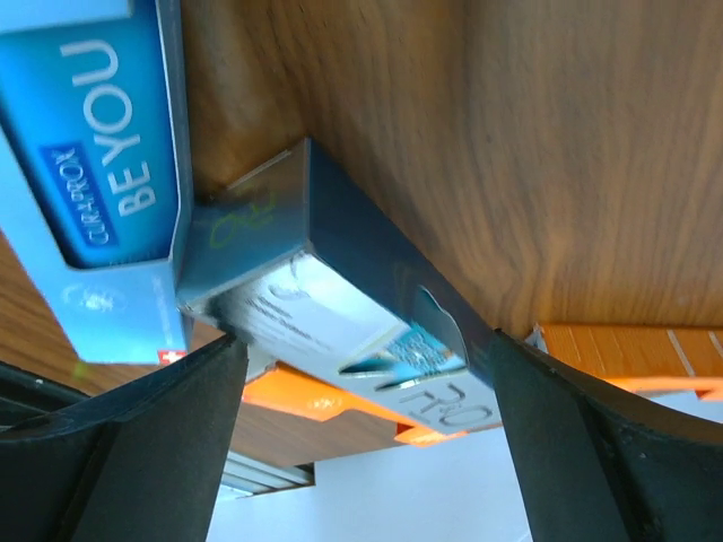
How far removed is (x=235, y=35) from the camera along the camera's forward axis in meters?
0.10

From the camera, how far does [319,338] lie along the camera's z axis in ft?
0.46

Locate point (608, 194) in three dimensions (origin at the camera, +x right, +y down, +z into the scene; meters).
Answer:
(0.086, -0.030, 0.160)

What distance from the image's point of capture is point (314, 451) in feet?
1.34

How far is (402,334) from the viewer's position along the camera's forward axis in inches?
5.88

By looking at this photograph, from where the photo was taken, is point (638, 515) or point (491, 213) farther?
point (491, 213)

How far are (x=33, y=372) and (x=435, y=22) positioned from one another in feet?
0.84

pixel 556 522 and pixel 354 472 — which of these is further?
pixel 354 472

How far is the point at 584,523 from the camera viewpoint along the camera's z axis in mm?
76

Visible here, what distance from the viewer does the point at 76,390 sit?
253 millimetres

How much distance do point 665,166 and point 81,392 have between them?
0.31 m

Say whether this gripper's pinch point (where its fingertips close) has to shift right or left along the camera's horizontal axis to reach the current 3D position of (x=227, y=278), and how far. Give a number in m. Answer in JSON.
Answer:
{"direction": "left", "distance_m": 0.036}

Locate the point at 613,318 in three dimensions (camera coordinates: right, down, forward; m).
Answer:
(0.133, 0.022, 0.242)

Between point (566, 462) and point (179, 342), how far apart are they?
0.409ft

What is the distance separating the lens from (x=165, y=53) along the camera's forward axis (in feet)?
0.30

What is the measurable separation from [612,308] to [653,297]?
20mm

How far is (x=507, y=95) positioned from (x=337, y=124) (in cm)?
4.8

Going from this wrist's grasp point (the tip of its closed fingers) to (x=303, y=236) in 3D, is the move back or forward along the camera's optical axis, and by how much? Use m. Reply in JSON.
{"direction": "back", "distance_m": 0.041}

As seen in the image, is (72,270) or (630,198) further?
(630,198)

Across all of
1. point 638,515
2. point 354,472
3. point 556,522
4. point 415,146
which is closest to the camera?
point 638,515

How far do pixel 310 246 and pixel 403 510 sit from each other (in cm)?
41.1

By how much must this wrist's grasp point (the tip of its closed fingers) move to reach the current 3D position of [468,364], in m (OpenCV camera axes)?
(0.042, 0.017, 0.033)

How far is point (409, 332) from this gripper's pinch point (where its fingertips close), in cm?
1.5

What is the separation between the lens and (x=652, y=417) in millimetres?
69

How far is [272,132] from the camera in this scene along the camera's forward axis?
4.96 inches

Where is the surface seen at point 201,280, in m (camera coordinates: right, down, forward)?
(-0.046, 0.001, 0.122)

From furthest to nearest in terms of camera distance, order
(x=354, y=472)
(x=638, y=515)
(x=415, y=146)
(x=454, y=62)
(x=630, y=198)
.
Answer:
1. (x=354, y=472)
2. (x=630, y=198)
3. (x=415, y=146)
4. (x=454, y=62)
5. (x=638, y=515)
